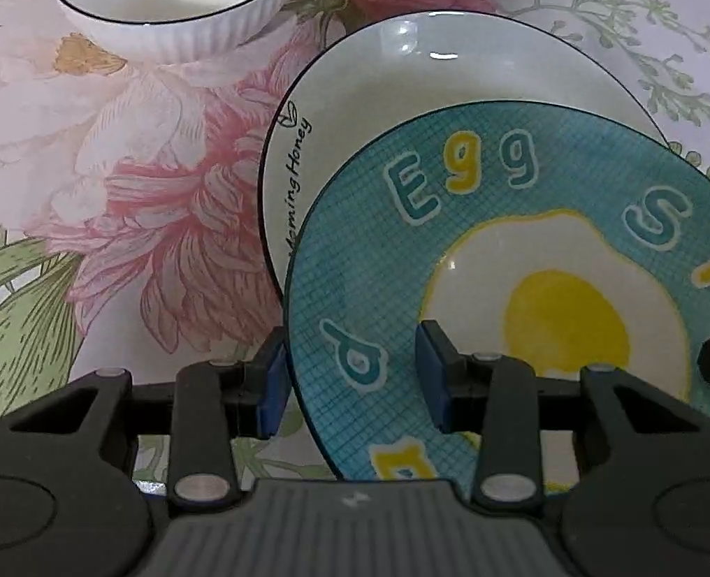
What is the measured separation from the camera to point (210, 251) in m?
0.206

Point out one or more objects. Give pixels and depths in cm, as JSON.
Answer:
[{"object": "teal egg plate", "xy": [540, 288], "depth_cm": 19.1}]

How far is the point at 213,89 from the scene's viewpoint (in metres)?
0.225

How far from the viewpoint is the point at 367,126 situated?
21.3 centimetres

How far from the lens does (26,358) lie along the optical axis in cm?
18.1

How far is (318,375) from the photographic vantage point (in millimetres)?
146

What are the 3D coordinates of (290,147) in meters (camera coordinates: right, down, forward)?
(-0.024, -0.053, 0.190)

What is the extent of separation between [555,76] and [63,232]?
23.7 centimetres

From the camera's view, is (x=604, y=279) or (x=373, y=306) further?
(x=604, y=279)

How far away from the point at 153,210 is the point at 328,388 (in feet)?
0.375

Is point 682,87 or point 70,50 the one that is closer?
point 70,50

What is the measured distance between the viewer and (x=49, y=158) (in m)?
0.203

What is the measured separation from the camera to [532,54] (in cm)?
22.2

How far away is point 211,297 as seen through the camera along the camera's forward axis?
7.91 inches

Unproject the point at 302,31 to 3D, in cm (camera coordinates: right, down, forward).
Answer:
(-2.7, -13.0, 24.1)

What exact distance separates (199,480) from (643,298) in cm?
18.4

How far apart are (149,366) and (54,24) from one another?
19.1cm

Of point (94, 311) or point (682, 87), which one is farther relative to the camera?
point (682, 87)
